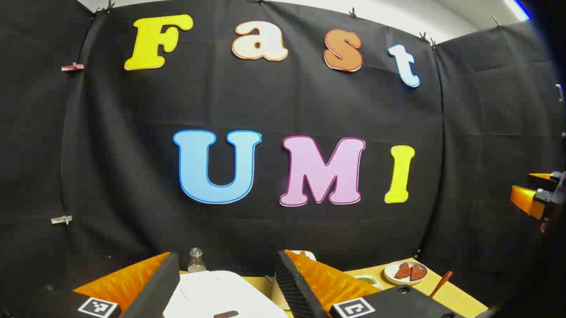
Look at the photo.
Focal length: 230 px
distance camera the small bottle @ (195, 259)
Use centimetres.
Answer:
Around 55.5 centimetres.
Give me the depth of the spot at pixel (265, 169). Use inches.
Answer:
Around 31.2 inches.
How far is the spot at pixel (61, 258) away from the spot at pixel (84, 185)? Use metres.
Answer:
Around 0.400 metres.
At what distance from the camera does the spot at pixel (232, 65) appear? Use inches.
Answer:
Around 31.1 inches.
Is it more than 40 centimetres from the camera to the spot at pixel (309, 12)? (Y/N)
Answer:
Y.
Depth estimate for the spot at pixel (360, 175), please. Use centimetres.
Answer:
Around 82.7 centimetres.
